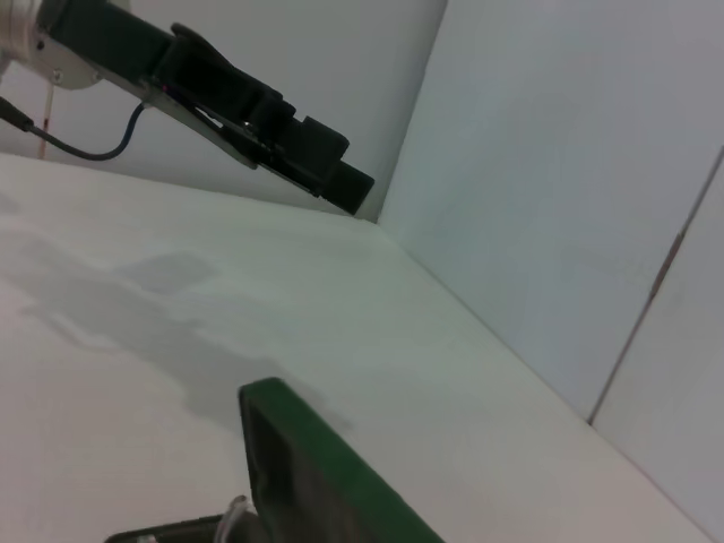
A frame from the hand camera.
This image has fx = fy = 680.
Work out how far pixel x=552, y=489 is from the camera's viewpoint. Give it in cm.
44.5 centimetres
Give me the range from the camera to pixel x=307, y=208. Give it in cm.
81.7 centimetres
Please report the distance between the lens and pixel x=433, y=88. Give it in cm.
74.6 centimetres
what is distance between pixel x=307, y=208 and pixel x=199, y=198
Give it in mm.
135 millimetres
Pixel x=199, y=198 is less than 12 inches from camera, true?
no
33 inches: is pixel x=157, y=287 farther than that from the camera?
no
